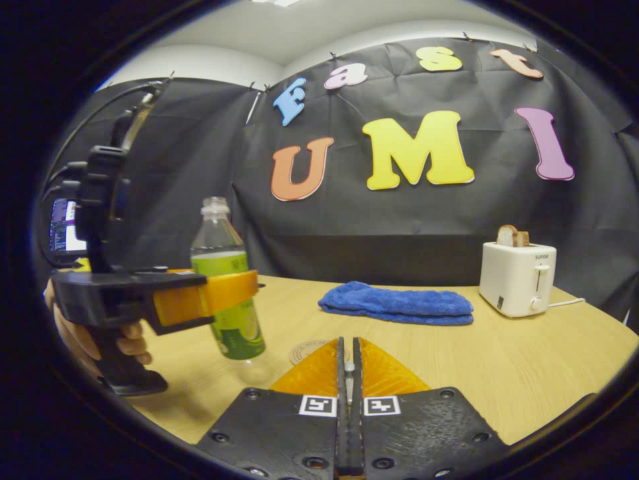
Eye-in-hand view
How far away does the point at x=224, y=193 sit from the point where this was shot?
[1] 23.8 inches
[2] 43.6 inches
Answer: 2
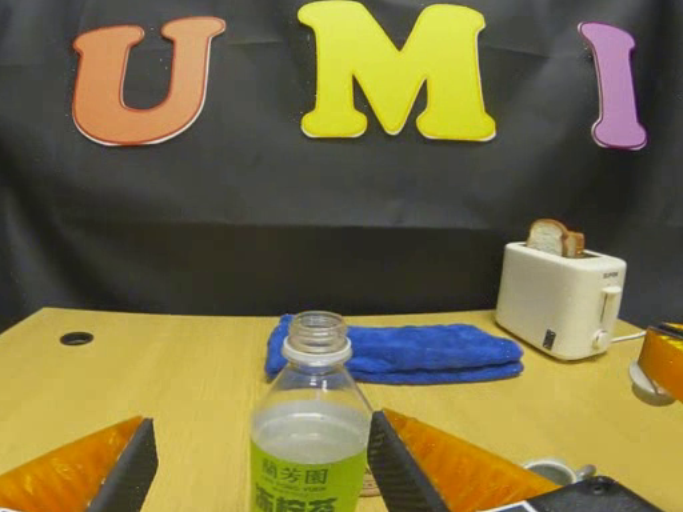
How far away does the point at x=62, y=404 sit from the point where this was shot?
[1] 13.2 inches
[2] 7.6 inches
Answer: 1
